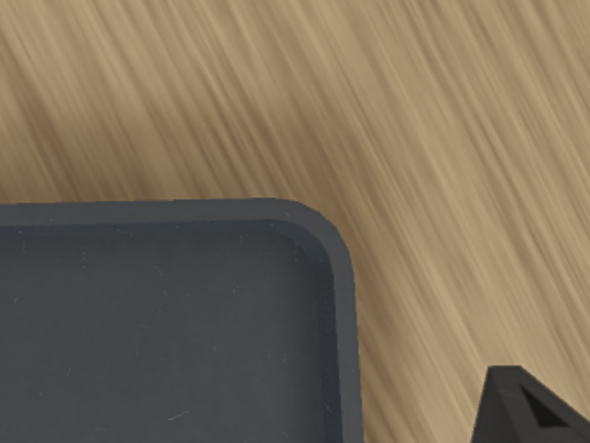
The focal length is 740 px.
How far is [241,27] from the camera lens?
0.26m

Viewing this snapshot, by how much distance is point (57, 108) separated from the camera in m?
0.24

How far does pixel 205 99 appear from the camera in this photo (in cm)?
25.1

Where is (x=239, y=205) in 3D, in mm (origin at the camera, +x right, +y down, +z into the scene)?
(-17, -5, 221)

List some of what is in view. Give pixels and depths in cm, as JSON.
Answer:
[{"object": "tray", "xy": [110, 436], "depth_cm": 22.5}]

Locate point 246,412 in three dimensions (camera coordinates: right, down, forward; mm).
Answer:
(-16, 62, 235)

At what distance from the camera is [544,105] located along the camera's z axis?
0.908 feet

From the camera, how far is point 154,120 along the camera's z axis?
24.7 cm

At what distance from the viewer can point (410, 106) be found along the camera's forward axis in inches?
10.47

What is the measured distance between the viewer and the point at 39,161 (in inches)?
9.33

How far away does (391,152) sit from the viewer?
262 mm
